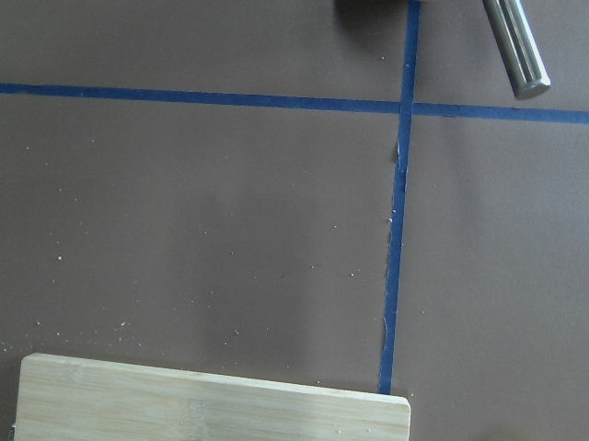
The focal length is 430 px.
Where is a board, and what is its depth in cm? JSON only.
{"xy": [72, 399], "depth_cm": 36.5}
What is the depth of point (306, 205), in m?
0.367
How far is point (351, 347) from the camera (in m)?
0.360
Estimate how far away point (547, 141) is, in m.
0.350
